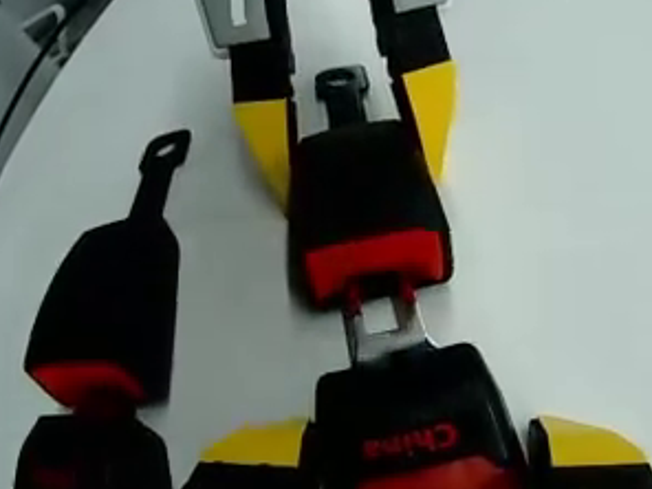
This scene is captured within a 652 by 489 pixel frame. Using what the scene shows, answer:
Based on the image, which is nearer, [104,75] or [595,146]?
[595,146]

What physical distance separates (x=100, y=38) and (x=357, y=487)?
0.481m

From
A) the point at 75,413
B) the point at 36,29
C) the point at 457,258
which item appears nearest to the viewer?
the point at 75,413

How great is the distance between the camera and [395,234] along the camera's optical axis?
13.2cm

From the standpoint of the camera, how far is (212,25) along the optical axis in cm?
15.8

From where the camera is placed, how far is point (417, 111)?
0.167m

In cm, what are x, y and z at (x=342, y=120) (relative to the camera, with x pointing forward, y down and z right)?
(20.2, -5.5, 0.7)

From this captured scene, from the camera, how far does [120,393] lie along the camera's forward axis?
0.133 meters

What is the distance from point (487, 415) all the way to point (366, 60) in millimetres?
210

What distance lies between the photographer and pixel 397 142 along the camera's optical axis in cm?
15.9

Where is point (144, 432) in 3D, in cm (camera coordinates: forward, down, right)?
(12.8, 5.7, -5.8)

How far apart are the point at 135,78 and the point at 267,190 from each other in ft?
0.638

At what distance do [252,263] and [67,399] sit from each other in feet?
0.283

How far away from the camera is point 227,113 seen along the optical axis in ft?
0.807

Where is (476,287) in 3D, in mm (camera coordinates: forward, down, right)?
(145, 14, 49)

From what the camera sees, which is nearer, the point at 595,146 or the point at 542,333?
the point at 542,333

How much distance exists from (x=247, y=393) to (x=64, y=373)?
0.060 m

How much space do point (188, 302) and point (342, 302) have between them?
0.061 metres

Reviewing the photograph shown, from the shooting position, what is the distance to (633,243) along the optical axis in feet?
0.456

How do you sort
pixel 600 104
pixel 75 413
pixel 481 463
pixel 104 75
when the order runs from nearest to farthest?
1. pixel 481 463
2. pixel 75 413
3. pixel 600 104
4. pixel 104 75

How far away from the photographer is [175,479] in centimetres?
12.7

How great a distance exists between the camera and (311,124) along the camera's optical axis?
22.0 centimetres

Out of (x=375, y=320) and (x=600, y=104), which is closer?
(x=375, y=320)
